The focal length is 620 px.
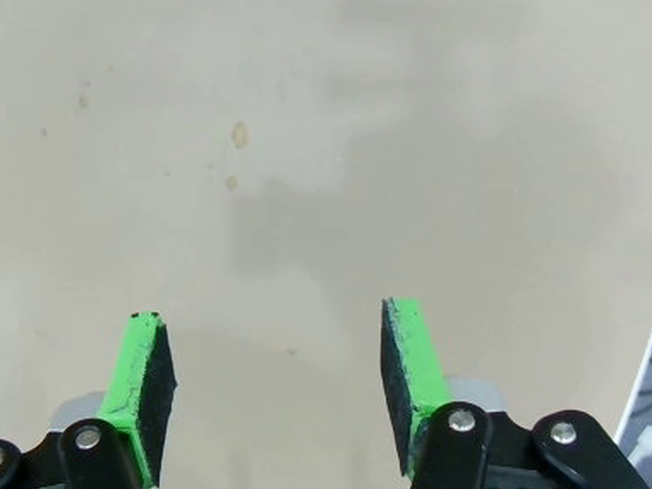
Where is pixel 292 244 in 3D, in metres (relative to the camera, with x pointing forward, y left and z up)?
(0.293, 0.016, 0.000)

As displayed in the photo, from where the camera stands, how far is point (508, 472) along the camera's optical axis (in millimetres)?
102

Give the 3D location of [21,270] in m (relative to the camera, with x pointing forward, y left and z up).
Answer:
(0.300, 0.160, -0.016)

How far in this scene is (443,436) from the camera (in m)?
0.103

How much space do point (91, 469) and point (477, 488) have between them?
0.063m

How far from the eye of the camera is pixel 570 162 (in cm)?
28.0

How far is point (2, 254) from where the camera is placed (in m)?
0.298

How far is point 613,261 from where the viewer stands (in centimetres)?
29.6

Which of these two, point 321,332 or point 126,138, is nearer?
point 126,138

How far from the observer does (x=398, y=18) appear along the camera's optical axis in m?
0.262

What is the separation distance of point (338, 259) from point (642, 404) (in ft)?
3.903

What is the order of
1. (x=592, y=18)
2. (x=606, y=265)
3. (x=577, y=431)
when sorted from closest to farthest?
(x=577, y=431) → (x=592, y=18) → (x=606, y=265)

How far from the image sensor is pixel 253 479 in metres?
0.334

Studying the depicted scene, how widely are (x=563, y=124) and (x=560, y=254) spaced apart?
0.209ft

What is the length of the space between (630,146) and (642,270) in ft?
0.218

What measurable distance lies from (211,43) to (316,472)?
233mm

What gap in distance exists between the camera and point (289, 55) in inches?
10.55

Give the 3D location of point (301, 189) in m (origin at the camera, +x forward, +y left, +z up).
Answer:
(0.286, 0.011, 0.025)

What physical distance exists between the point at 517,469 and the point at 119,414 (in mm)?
73

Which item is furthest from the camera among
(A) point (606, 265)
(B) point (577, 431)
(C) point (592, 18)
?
(A) point (606, 265)

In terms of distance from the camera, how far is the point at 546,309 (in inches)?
11.88

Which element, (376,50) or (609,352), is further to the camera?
(609,352)

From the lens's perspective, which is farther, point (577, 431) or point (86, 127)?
point (86, 127)
